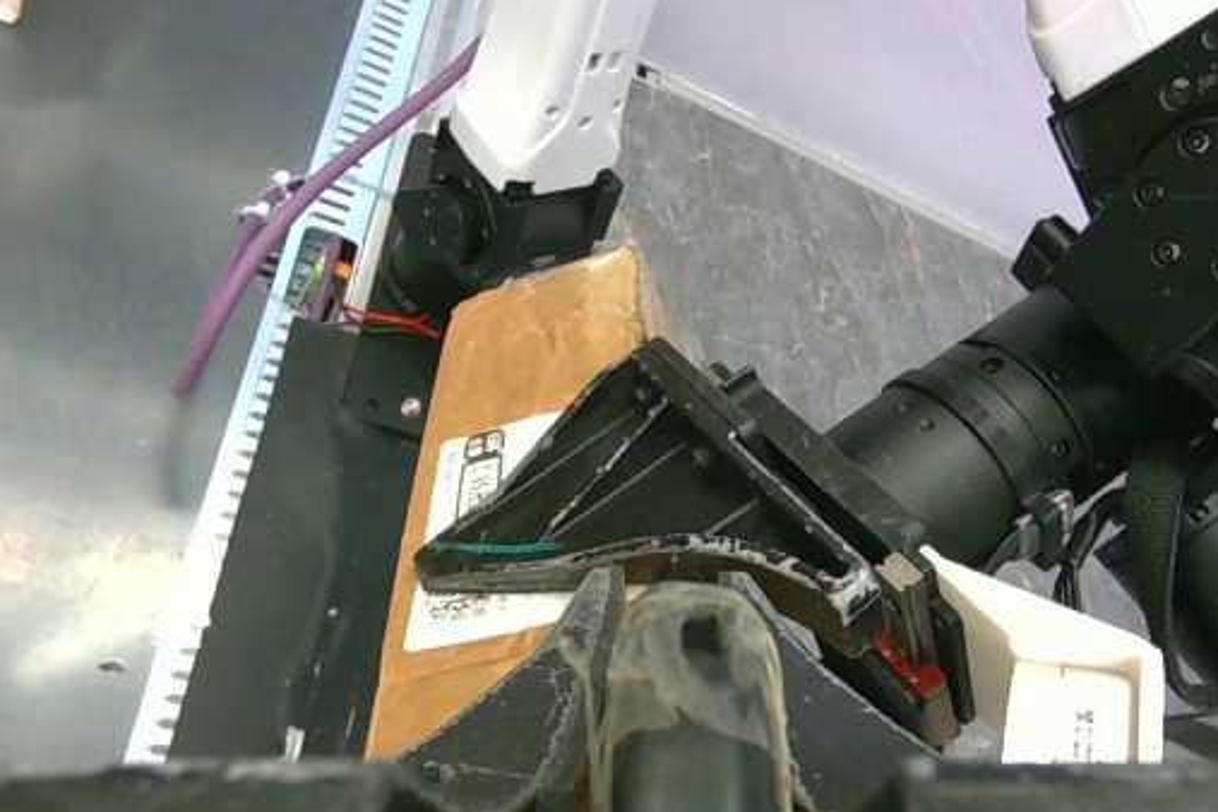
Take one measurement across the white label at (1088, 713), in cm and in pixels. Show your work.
True size: about 2.2 cm
Opposite edges: (1007, 713), (1132, 713)
Size in pixels = 1132 - 1007 = 125 px
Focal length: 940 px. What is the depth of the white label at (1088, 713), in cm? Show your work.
Distance = focal length * true size / size in pixels = 940 * 2.2 / 125 = 16.5 cm
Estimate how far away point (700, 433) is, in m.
0.223
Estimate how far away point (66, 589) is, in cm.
40.8
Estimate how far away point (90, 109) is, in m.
0.487
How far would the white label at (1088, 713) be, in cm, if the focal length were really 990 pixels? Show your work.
Distance = focal length * true size / size in pixels = 990 * 2.2 / 125 = 17.4 cm
